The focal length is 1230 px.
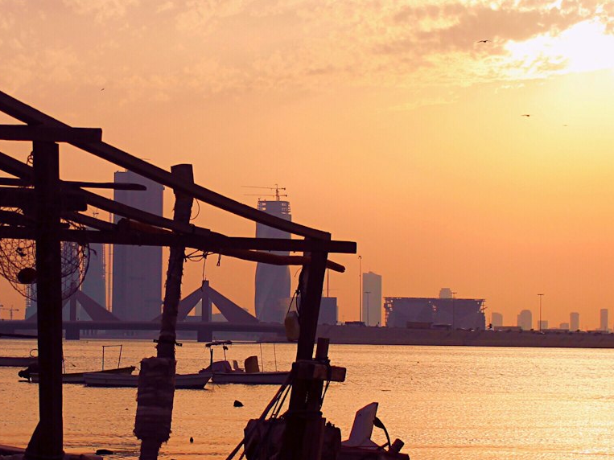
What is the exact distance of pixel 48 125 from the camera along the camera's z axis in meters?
8.90

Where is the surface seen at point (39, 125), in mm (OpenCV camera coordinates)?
(-1976, -770, 8914)

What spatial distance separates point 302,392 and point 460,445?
34.7m

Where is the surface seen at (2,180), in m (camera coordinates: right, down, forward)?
(-2.72, -0.44, 10.79)

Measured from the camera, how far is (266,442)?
12795mm

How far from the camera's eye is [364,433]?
17.8m

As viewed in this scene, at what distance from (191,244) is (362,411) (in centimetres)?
711

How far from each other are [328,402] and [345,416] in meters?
12.4

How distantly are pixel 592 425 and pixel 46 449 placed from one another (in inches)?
2101

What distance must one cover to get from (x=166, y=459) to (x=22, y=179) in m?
25.4

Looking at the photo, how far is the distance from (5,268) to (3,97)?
178 inches

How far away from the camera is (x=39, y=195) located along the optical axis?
29.5ft

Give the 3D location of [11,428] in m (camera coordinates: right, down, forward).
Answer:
(-11.08, 7.47, 45.26)

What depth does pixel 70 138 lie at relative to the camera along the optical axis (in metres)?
8.97

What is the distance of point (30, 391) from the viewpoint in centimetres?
7467

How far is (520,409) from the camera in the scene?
7135 cm

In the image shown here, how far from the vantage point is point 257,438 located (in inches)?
500

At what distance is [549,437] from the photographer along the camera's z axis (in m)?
50.6
